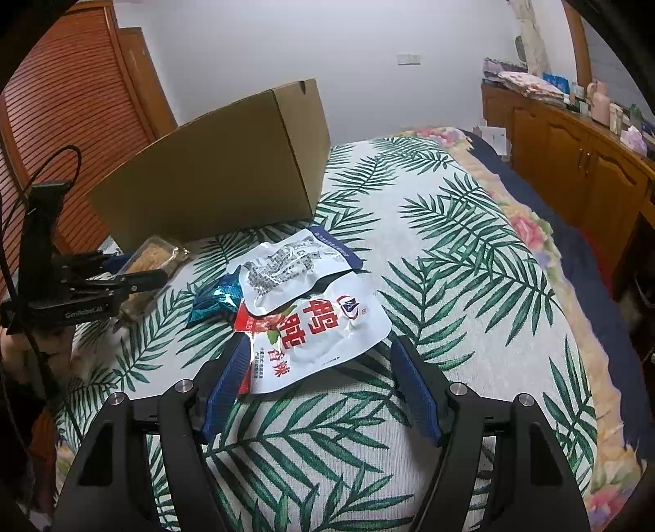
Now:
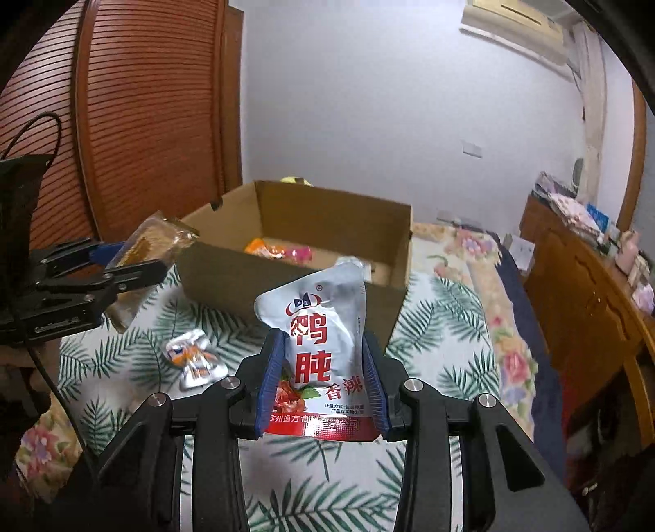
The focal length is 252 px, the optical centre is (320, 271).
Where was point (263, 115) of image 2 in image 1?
[196, 107]
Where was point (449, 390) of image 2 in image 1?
[422, 217]
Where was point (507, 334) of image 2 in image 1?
[503, 203]
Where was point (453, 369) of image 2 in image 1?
[420, 197]
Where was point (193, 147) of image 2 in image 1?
[132, 154]
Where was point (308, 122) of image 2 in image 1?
[240, 94]
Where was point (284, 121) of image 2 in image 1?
[218, 104]
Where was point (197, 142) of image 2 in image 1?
[135, 149]
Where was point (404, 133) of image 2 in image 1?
[335, 68]
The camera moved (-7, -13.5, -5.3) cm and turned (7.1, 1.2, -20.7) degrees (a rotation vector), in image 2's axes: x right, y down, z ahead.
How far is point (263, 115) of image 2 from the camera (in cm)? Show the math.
In image 1: (196, 107)
Lens distortion: too large to triangulate
Depth by eye ≈ 185.7 cm
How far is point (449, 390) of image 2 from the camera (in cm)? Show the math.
In image 1: (422, 217)
Lens distortion: too large to triangulate
Depth by eye ≈ 25.6 cm
